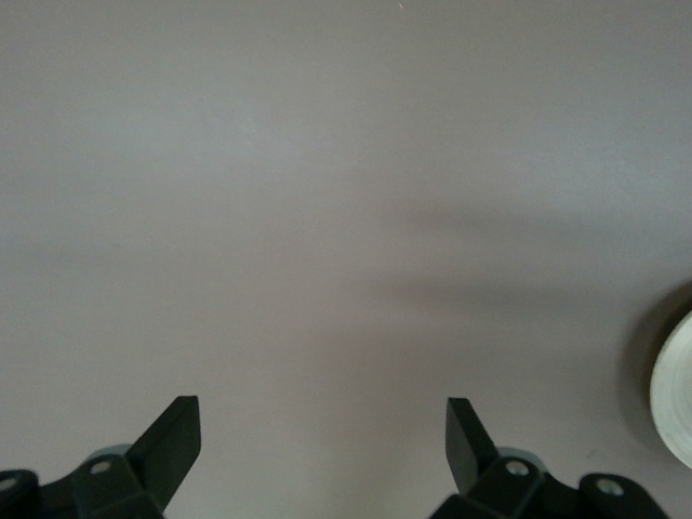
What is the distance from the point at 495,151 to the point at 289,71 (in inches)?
11.14

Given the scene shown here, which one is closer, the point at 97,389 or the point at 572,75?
the point at 572,75

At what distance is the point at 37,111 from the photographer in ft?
1.784

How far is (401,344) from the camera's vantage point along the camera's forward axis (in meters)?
0.596

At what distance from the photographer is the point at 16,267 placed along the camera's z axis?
587mm

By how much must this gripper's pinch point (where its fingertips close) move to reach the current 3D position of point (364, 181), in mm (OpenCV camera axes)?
(31, -172, 387)

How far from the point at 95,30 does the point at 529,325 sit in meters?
0.690

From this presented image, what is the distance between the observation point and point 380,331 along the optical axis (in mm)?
593

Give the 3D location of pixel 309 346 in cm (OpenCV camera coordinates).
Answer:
(-5.7, 11.8, 60.0)

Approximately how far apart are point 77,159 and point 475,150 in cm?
52.6

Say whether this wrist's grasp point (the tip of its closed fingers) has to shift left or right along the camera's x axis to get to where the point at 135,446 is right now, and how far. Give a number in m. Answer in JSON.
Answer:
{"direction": "left", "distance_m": 0.051}

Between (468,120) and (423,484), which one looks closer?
(468,120)

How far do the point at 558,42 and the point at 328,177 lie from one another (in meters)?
0.330

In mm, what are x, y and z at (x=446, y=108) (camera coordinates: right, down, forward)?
(123, -198, 531)

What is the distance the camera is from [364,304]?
58.5cm

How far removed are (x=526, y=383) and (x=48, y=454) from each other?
737 millimetres

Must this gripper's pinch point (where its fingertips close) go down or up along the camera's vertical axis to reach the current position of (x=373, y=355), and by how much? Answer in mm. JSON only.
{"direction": "down", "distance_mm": 68}

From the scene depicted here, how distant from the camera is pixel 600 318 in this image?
0.583 metres

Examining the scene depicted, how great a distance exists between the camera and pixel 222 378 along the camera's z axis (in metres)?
0.614

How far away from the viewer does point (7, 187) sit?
565mm

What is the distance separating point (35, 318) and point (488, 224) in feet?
2.152

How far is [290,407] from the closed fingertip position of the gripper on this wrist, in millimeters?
487

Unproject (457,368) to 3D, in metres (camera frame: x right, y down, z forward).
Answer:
(0.156, 0.149, 0.602)

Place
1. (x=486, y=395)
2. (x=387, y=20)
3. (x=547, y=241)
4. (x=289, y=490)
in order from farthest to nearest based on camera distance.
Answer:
(x=289, y=490), (x=486, y=395), (x=547, y=241), (x=387, y=20)

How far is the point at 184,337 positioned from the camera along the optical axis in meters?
0.603

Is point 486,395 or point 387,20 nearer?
point 387,20

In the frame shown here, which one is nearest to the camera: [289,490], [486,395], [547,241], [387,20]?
[387,20]
